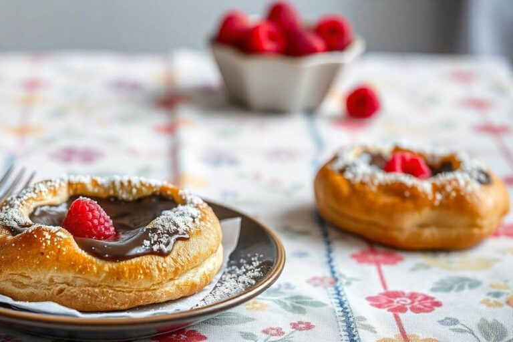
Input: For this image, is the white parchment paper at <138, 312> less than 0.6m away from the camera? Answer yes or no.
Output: yes
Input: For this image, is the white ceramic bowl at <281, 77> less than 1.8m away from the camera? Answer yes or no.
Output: yes
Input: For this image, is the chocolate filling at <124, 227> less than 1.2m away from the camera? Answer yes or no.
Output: yes
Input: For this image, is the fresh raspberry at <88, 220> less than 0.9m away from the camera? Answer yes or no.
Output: yes
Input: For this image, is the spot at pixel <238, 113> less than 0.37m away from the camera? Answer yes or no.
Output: no
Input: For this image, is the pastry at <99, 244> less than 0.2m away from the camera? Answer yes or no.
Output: no
